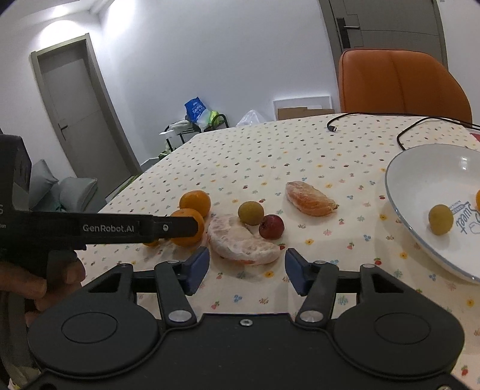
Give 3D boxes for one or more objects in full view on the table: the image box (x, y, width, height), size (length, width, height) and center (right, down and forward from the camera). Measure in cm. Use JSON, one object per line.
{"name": "peeled citrus segment", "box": [208, 214, 73, 51], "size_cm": [7.5, 4.0, 1.9], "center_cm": [-0.3, 4.4, 19.9]}

